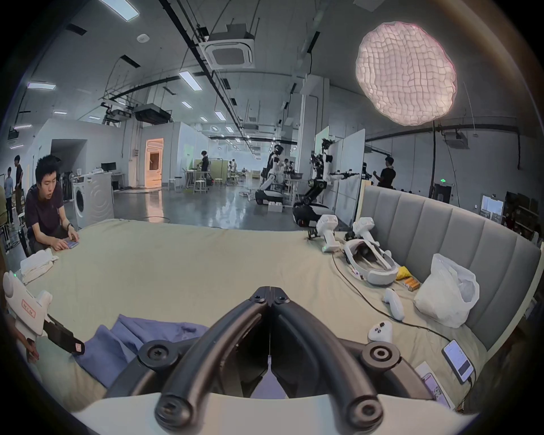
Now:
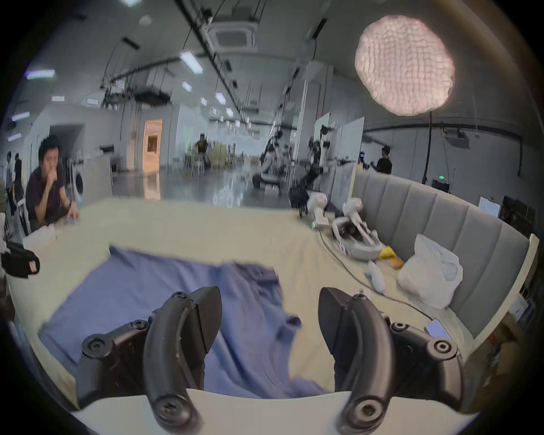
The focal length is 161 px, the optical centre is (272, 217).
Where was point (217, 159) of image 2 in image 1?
[219, 176]
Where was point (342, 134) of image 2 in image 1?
[344, 147]
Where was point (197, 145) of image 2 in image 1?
[199, 163]
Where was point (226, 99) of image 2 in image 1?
[226, 116]
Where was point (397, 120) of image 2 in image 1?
[399, 128]
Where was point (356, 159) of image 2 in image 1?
[360, 171]
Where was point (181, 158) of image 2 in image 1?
[183, 174]
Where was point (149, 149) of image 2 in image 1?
[151, 167]
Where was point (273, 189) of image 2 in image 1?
[276, 205]
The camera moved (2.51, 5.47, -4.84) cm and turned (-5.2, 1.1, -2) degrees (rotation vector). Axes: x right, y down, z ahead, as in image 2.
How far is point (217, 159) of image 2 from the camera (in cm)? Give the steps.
Same point in image 1: (219, 176)
Lens distortion: small
Corrected for the turn = (219, 176) rotated by (5.2, -1.1, 2) degrees = (216, 158)
Disparity in x = 216 - 217 = -1 px, too small to triangulate
Depth ≈ 639.1 cm
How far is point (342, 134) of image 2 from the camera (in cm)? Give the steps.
Same point in image 1: (344, 147)
Lens distortion: too large to triangulate
Depth ≈ 288.0 cm
